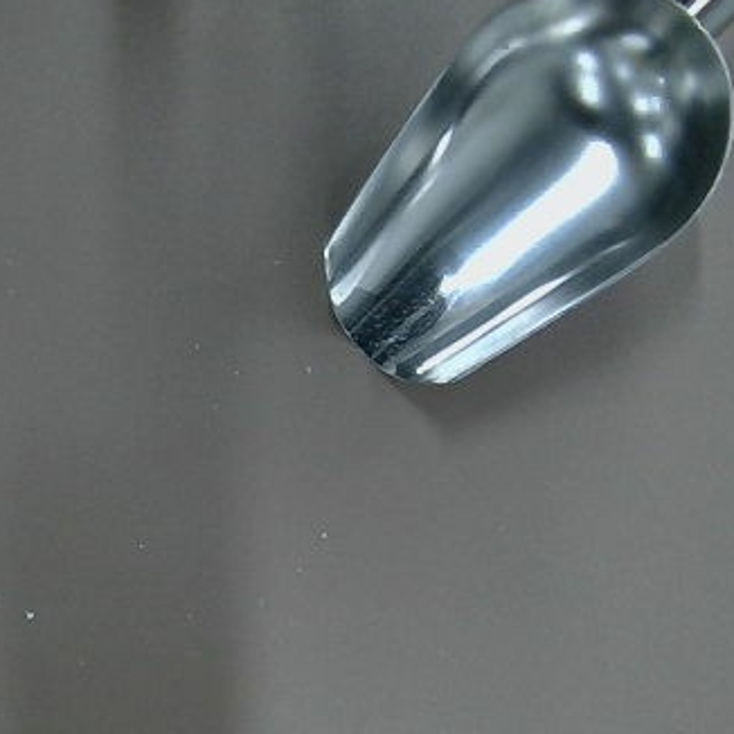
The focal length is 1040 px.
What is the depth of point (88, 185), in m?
0.405
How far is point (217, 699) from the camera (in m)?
0.394
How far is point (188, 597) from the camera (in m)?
0.396
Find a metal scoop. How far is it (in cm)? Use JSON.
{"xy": [566, 145], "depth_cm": 36.0}
